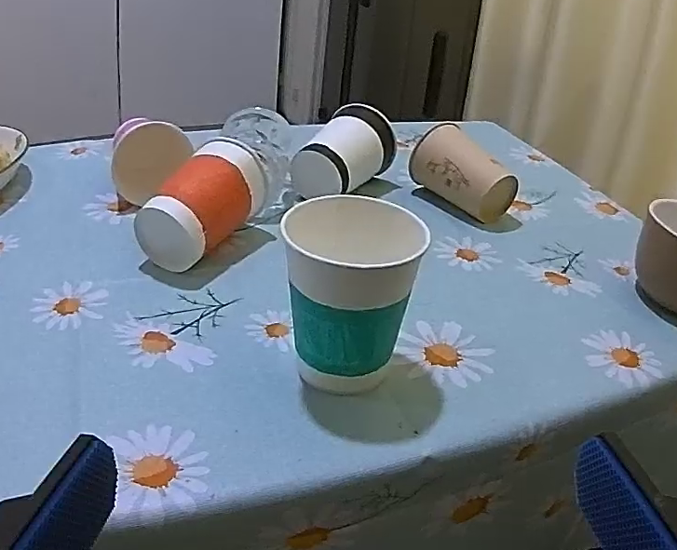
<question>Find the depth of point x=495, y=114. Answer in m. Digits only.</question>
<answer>1.410</answer>
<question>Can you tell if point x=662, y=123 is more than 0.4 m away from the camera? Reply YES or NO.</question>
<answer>YES</answer>
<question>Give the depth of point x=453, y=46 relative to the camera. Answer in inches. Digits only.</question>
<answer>52.9</answer>
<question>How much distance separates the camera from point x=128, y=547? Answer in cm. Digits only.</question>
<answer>23.3</answer>
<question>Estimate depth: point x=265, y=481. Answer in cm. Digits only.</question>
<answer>25.9</answer>
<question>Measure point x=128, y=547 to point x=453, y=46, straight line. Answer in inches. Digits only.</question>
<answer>53.7</answer>
